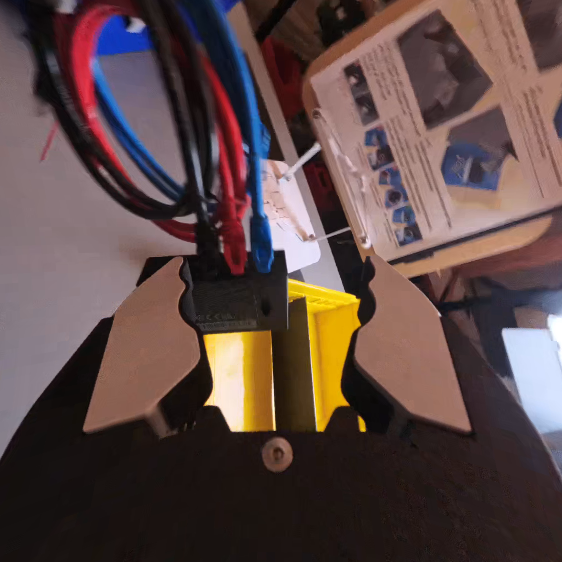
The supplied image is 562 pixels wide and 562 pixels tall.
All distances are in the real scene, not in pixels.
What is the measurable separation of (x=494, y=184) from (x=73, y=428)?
0.446m

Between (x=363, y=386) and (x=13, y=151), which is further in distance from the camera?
(x=13, y=151)

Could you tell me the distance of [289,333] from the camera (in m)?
0.393

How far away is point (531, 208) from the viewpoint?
325mm

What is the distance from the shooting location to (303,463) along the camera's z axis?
5.0 centimetres

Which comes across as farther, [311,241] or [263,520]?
[311,241]

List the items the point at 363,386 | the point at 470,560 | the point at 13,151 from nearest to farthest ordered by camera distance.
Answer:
the point at 470,560
the point at 363,386
the point at 13,151

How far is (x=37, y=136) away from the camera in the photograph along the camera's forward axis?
248 mm

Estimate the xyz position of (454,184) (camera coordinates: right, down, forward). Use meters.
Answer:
(0.229, -0.128, 0.343)

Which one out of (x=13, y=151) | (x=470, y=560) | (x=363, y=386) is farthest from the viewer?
(x=13, y=151)

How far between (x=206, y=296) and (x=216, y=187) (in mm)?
59

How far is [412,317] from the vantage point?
88 mm

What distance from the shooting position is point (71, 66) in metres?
0.108

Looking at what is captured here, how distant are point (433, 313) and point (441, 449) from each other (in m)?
0.045

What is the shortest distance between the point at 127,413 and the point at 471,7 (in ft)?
1.616

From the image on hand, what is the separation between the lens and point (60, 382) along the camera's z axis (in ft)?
0.218

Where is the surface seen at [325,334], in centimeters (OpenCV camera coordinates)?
(8.4, 10.1, 50.4)

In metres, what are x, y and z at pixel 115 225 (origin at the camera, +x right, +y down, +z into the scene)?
(-0.183, -0.062, 0.283)

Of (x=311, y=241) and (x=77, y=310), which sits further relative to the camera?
(x=311, y=241)

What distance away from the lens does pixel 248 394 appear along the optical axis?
363 mm

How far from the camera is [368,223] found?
384 millimetres

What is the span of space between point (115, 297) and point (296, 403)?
10.34 inches

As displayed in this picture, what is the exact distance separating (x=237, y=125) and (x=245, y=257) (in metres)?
0.058
